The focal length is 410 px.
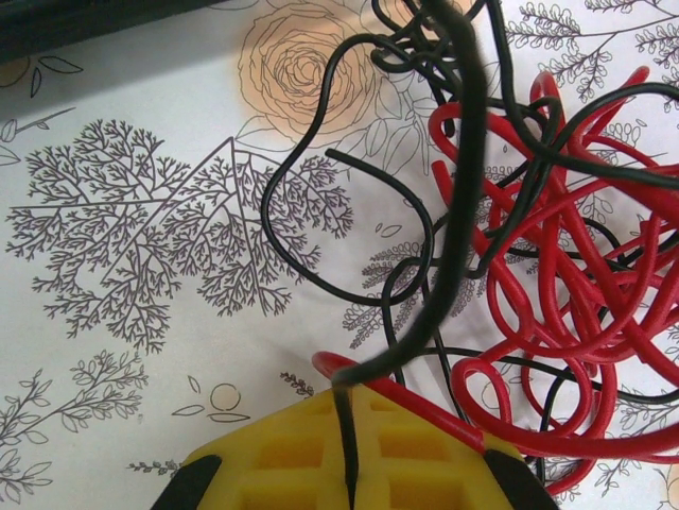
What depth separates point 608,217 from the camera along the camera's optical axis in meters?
0.12

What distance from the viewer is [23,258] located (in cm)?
10.2

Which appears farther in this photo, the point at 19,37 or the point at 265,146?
the point at 265,146

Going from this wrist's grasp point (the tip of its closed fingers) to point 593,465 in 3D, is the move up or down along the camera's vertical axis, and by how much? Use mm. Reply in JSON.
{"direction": "down", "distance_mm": 24}

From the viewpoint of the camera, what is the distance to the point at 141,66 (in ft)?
0.35

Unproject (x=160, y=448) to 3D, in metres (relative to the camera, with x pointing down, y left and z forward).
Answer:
(0.049, 0.046, 0.103)

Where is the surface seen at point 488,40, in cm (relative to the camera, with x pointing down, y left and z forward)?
(-6.3, -4.3, 12.0)

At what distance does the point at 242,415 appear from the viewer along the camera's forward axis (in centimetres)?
10.6

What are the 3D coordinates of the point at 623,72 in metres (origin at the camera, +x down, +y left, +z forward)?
(-0.056, -0.086, 0.125)

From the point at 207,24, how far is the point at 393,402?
0.350 ft

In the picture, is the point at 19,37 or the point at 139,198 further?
the point at 139,198

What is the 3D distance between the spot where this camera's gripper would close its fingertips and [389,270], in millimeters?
38

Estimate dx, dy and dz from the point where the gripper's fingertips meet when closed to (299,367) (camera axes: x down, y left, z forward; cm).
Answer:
(-0.5, 1.3, 1.5)

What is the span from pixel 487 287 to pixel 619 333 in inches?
1.29

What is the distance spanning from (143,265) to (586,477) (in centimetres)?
13.5

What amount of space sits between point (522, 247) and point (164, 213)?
0.10 meters

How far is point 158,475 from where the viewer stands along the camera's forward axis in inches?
4.05

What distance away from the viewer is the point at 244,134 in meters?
0.11

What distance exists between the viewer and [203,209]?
0.11 metres

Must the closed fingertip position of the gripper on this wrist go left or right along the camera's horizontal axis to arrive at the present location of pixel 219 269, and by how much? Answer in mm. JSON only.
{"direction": "left", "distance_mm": 34}

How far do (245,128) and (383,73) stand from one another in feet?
0.14

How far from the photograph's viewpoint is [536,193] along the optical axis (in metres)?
0.09

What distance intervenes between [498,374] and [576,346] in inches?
0.90

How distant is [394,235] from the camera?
114 millimetres

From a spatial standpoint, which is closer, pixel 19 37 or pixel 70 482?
pixel 19 37
